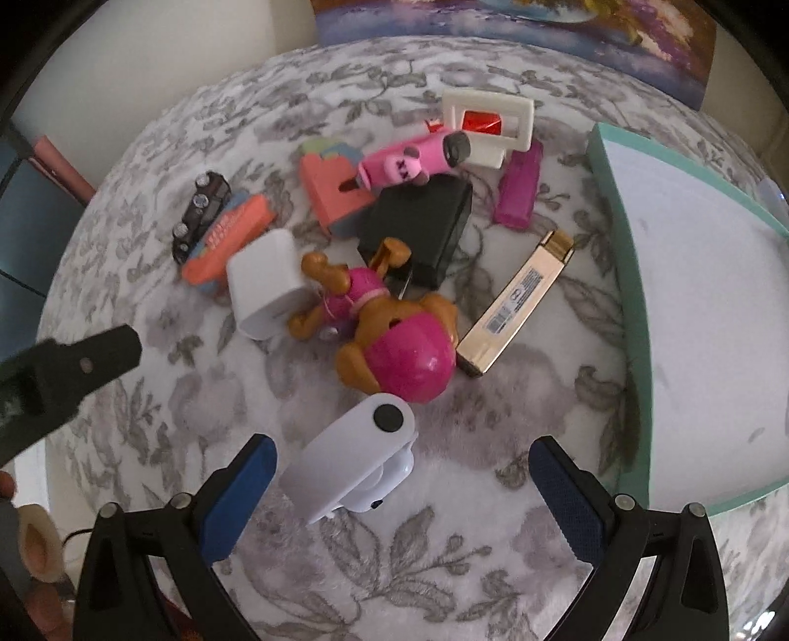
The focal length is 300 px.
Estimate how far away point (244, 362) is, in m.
0.15
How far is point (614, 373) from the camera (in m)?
0.12
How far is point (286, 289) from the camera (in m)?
0.13
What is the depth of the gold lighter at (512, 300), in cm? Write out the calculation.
Real size ~ 1.5 cm
Endpoints: (501, 291), (530, 315)
Apparent size = sqrt((530 - 501)**2 + (315 - 291)**2) = 38 px
Distance = focal length * real size / apparent size = 300 * 1.5 / 38 = 11.8 cm
